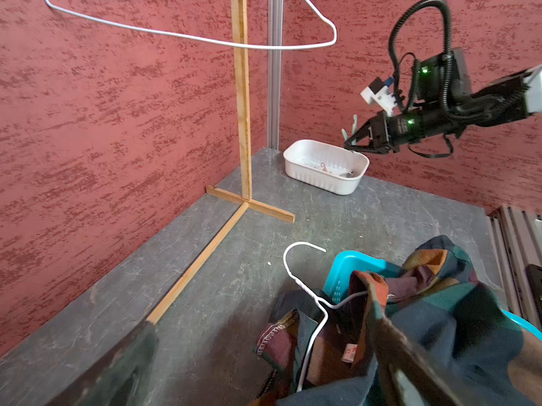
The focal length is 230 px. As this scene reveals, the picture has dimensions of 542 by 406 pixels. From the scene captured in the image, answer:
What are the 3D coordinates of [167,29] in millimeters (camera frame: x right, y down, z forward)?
(-197, -310, 426)

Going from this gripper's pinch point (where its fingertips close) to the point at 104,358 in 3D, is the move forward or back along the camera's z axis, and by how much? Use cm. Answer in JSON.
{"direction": "back", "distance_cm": 2.5}

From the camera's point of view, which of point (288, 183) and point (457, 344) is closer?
point (457, 344)

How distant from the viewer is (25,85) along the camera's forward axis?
287 millimetres

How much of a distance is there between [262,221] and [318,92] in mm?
451

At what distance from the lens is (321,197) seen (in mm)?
671

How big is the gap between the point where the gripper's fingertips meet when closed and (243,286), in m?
0.375

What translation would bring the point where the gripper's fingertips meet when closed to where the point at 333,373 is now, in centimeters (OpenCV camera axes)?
(6.1, 10.1, 12.2)

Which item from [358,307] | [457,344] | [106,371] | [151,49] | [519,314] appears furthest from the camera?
[519,314]

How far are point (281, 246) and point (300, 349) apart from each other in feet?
0.984

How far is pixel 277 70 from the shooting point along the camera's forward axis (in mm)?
763

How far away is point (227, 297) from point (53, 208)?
1.053ft

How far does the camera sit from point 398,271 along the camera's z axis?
1.100 feet

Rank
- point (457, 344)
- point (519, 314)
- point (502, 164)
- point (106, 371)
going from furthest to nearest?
point (502, 164) → point (519, 314) → point (457, 344) → point (106, 371)

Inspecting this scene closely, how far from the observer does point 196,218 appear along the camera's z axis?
1.937ft

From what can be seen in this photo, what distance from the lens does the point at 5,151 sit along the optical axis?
0.291 metres

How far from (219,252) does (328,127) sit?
55.0 centimetres

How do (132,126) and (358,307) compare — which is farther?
(132,126)

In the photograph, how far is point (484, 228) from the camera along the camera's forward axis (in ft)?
1.928

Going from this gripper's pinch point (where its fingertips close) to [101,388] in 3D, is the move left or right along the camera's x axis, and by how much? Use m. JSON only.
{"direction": "left", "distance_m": 0.045}

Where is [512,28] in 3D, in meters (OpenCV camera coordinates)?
(0.501, -0.340, 0.486)

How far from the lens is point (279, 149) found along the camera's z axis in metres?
0.950

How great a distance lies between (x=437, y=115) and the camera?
1.348 feet

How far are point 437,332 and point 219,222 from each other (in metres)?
0.466

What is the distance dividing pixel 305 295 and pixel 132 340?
0.248 metres

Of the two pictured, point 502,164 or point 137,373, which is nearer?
point 137,373

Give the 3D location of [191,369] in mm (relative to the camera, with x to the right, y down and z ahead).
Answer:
(-121, 237, 345)
